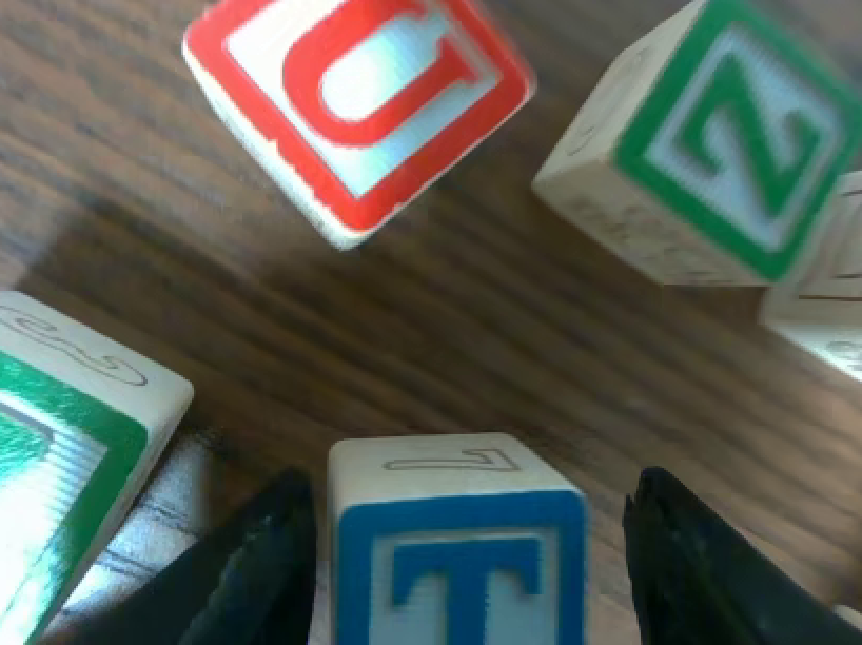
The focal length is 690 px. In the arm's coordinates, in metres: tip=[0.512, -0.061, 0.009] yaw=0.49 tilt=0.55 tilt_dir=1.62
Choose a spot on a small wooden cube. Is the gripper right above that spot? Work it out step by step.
Small wooden cube: at (458, 517)
Going straight down, the gripper lands at: (459, 508)
Offset right in the image ~ -0.004 m
Offset up in the image ~ 0.005 m
Image right, in the arm's axes = (cos(yaw), sin(yaw)) = (cos(0.49), sin(0.49)) = (0.882, 0.471)
Image up, in the arm's axes = (-sin(yaw), cos(yaw)) = (-0.471, 0.882)
Move = offset right * image right + offset up * image up = -0.004 * (0.882, 0.471) + 0.005 * (-0.471, 0.882) = (-0.006, 0.003) m
New position = tip + move = (0.512, -0.061) + (-0.006, 0.003) = (0.506, -0.058) m
Length of the move = sqrt((-0.006)**2 + 0.003**2) = 0.007 m
Lined up (within 0.02 m)? 0.007 < 0.02, so yes
